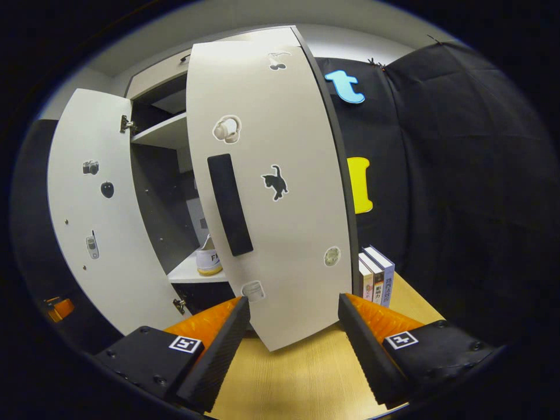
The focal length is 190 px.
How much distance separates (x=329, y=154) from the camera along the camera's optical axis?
321 millimetres

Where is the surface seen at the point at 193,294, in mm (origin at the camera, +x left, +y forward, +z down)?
(290, 509, 314)

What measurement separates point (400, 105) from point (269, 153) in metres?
0.942

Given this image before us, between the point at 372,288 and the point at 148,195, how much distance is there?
703 millimetres

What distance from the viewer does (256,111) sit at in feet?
0.865

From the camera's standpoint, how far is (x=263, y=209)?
286 millimetres

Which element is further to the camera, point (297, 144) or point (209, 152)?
point (297, 144)

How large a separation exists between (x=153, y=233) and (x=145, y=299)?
0.208 metres

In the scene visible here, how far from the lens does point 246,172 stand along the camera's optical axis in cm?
27.0

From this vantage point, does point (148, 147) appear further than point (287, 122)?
Yes

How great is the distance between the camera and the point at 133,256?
0.311 m

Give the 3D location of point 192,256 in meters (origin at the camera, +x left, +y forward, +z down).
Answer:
(0.293, 0.556, 0.175)

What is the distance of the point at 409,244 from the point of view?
0.861 m

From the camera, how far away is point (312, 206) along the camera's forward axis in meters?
0.319

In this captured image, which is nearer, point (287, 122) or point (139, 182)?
point (287, 122)

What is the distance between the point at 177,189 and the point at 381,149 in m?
0.917

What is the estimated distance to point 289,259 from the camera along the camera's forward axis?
0.311 metres

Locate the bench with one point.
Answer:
[294, 379]
